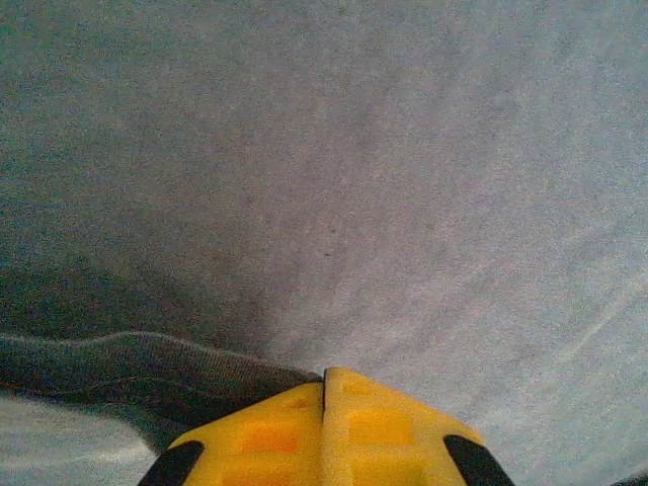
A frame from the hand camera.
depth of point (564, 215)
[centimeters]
approx. 13.2 centimeters
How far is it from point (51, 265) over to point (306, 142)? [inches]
approx. 2.5 inches
